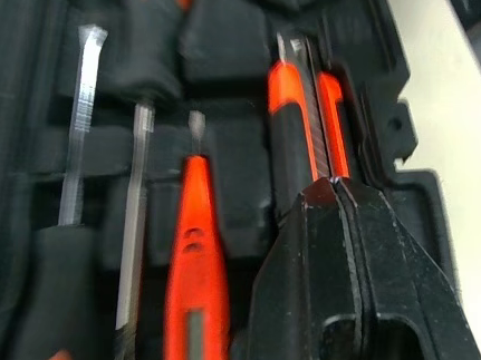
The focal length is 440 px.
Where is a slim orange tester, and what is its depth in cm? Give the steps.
Location: (193, 271)
Opposite edges: (167, 292), (228, 293)
Apparent span = √((228 - 167)² + (293 - 292)²) = 61 px
Real span ≈ 1.8 cm
Distance = focal length × real span / apparent span = 440 × 1.8 / 61 = 13.0 cm
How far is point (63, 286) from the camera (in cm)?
12.9
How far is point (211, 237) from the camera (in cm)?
13.9
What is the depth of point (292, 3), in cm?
18.6
